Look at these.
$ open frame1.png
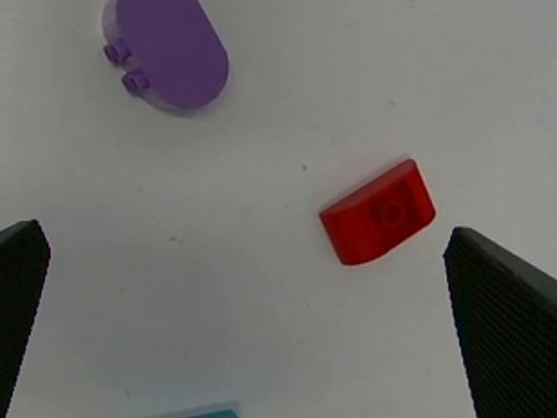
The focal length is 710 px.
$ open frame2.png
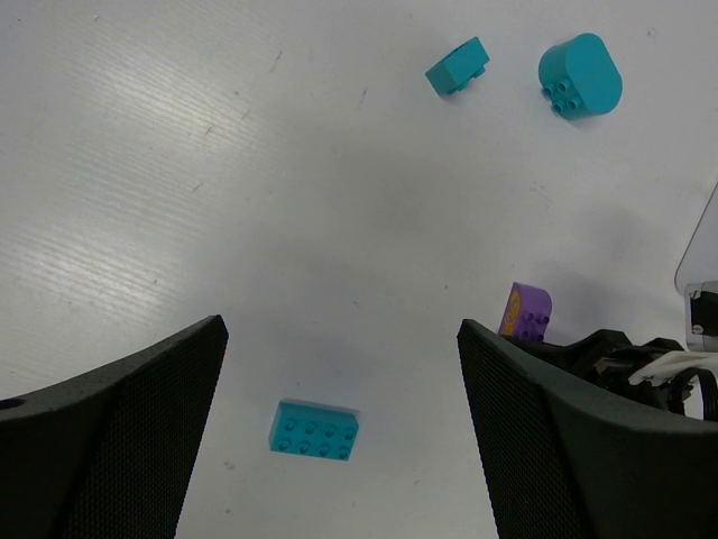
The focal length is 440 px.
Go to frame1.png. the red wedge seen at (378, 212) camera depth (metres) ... 0.365
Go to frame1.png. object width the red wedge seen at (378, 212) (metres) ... 0.036
